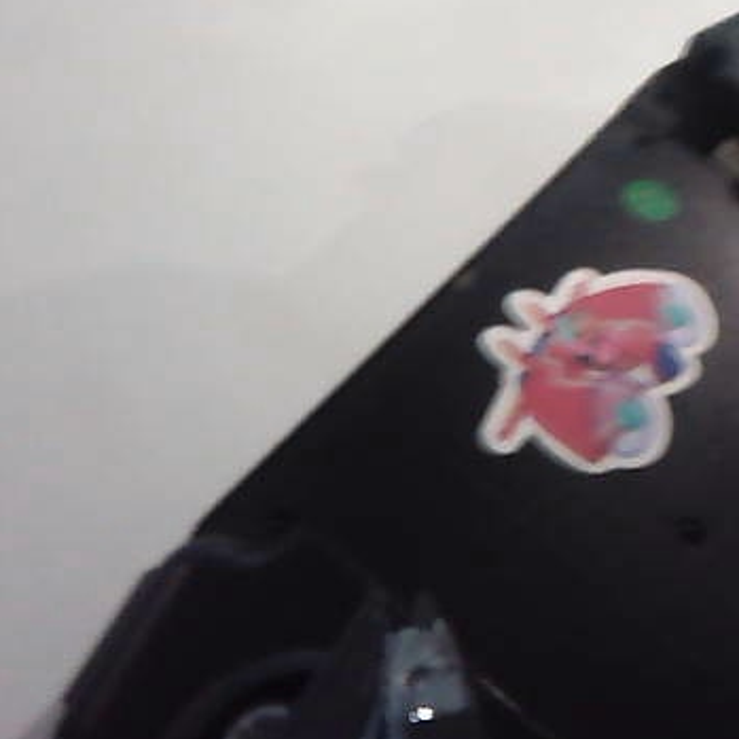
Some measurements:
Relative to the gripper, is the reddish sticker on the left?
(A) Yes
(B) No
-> B
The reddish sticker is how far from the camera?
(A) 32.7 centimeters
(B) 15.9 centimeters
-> B
